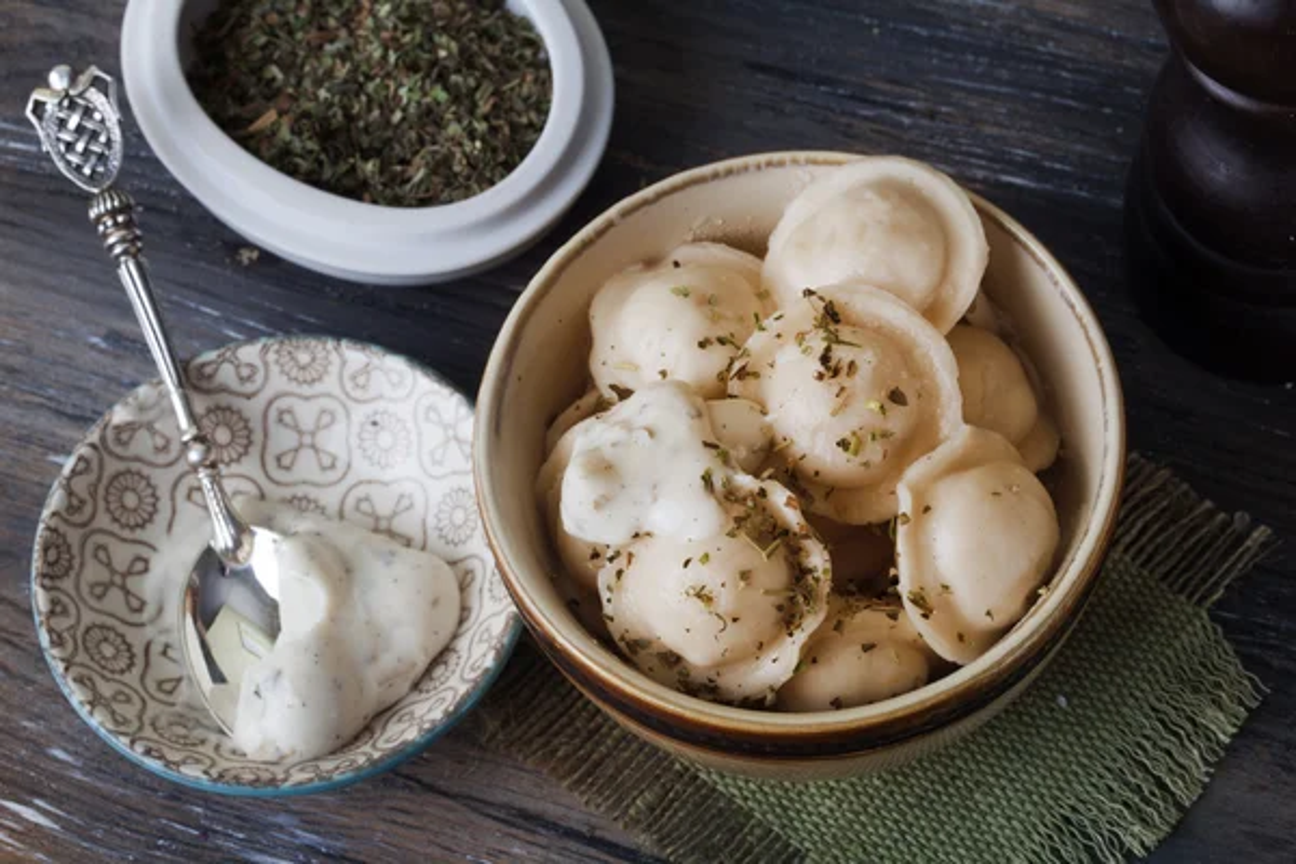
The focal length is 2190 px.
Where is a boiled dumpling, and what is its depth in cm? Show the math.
Pixel: (849, 396)
Opposite edges: (830, 288), (875, 521)
Apparent size = sqrt((875 - 830)^2 + (521 - 288)^2) = 237 px
True size: about 4.2 cm
Depth = focal length * true size / apparent size = 2190 * 4.2 / 237 = 38.8 cm
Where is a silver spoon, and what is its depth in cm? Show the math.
Pixel: (240, 545)
Opposite edges: (65, 72), (227, 726)
Apparent size = sqrt((227 - 65)^2 + (726 - 72)^2) = 674 px
True size: about 14.3 cm
Depth = focal length * true size / apparent size = 2190 * 14.3 / 674 = 46.5 cm
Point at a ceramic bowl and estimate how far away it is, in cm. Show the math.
Pixel: (560, 374)
Opposite edges: (482, 387), (1098, 562)
Apparent size = sqrt((1098 - 482)^2 + (562 - 387)^2) = 640 px
True size: about 11.8 cm
Depth = focal length * true size / apparent size = 2190 * 11.8 / 640 = 40.4 cm
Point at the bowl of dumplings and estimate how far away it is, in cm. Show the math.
Pixel: (800, 463)
Opposite edges: (482, 502), (1124, 424)
Apparent size = sqrt((1124 - 482)^2 + (502 - 424)^2) = 647 px
True size: about 11.5 cm
Depth = focal length * true size / apparent size = 2190 * 11.5 / 647 = 38.9 cm
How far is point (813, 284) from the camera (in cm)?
40.1
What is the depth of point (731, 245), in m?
0.437
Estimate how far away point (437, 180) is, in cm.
50.5
